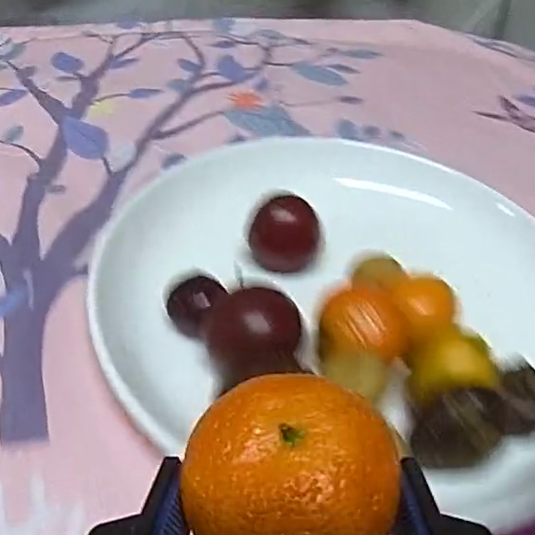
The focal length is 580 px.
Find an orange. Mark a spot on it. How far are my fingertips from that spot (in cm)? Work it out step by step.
Where the fingertips would meet: at (287, 482), depth ~ 13.1 cm
Orange: at (293, 470), depth ~ 9.8 cm
Forward = object depth - fingertip depth = 9.8 - 13.1 = -3.3 cm
Right of the fingertips ~ 0.1 cm
Down from the fingertips ~ -1.1 cm
Total distance = sqrt(forward**2 + right**2 + down**2) = sqrt((-3.3)**2 + 0.1**2 + (-1.1)**2) = 3.5 cm
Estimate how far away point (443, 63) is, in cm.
55.1
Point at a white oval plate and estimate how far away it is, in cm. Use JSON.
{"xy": [519, 283], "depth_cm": 31.3}
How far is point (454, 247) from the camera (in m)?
0.332
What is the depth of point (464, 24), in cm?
100.6
